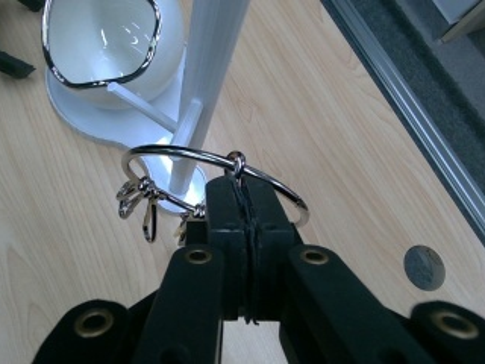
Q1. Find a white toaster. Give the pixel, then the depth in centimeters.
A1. I don't see a white toaster.

Q2. Point to the small grey disc.
A2. (423, 267)

Q3. Find a post. Give the pixel, then the depth in centimeters.
A3. (208, 69), 14.1 cm

